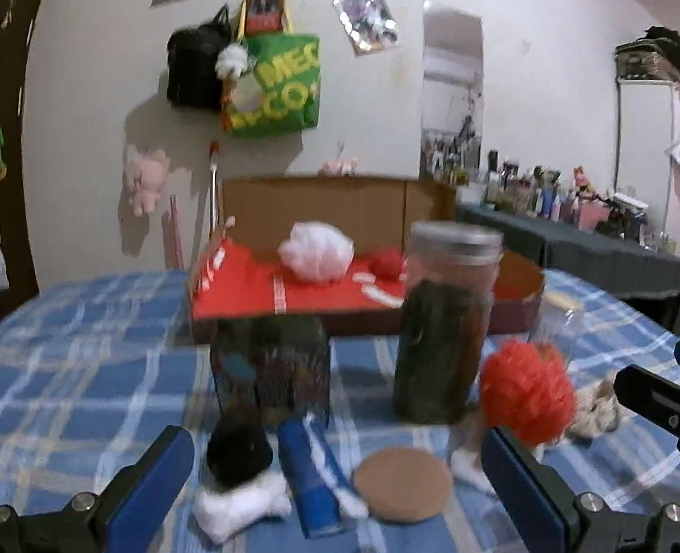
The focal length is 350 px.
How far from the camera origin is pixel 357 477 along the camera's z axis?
0.543 ft

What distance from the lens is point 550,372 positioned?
0.162 m

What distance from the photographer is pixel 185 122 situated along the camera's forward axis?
45.92 inches

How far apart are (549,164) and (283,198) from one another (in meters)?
1.584

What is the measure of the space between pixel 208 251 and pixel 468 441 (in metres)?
0.330

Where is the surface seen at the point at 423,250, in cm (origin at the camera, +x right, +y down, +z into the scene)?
(4.7, -1.6, 19.3)

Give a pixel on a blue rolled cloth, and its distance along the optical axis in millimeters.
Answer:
(316, 480), 154 millimeters

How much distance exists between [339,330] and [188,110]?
4.101 ft

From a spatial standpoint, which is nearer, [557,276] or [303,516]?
[303,516]

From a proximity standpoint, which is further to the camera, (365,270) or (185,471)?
(365,270)

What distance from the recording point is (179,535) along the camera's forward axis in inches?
4.78

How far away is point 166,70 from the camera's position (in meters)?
1.079

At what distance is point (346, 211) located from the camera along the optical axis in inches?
21.15

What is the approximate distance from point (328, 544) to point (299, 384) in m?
0.093

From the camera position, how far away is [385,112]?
130.3cm

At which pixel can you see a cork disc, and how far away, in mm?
[404, 483], 161 mm

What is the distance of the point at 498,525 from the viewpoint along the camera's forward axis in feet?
0.440

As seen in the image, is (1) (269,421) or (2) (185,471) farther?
(1) (269,421)

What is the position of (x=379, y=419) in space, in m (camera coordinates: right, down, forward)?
(0.027, 0.096, 0.220)
